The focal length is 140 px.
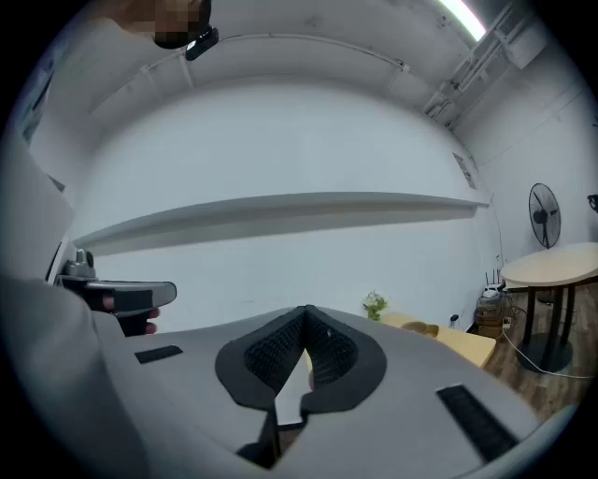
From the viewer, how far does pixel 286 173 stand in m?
0.644

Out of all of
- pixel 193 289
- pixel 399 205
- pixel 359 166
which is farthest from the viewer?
pixel 399 205

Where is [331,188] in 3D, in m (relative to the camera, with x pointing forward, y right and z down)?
(0.658, 0.145, -0.235)

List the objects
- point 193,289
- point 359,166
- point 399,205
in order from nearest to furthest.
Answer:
point 193,289
point 359,166
point 399,205

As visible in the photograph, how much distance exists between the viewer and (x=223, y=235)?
69.7 centimetres

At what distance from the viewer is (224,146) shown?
23.85 inches

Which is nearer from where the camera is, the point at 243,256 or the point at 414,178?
the point at 243,256

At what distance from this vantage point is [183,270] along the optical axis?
62.5cm

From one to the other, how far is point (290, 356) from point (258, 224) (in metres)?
0.706

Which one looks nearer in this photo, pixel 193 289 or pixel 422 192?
pixel 193 289

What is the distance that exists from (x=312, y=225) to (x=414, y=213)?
0.816 m

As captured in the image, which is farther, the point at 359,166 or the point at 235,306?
the point at 359,166

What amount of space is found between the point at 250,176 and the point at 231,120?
0.457 meters

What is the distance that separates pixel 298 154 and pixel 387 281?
879 mm

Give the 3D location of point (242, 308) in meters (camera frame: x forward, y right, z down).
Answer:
(0.630, -0.294, 0.356)

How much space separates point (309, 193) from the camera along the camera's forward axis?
0.642 m

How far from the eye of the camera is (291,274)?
0.696m

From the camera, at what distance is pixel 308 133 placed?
2.438ft

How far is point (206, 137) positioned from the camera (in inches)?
23.47

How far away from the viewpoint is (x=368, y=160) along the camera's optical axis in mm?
754

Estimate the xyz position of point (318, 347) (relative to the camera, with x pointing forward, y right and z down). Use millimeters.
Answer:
(82, 12, 76)

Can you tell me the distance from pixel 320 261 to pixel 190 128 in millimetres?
1112

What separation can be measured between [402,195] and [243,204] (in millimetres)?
921
